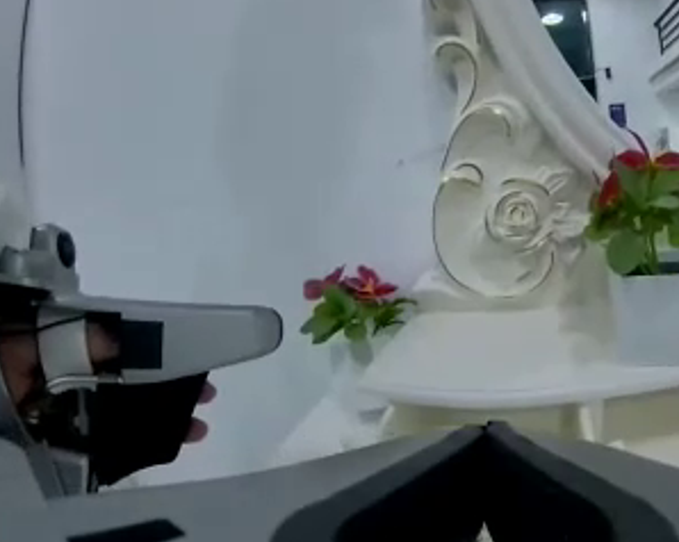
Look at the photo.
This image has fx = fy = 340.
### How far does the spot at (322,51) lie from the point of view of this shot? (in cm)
35.3 cm

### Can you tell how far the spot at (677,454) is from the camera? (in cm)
15.7 cm

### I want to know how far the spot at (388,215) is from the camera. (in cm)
36.7 cm

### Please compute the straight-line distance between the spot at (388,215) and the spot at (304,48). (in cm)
21.1 cm

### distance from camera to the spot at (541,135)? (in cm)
23.7 cm

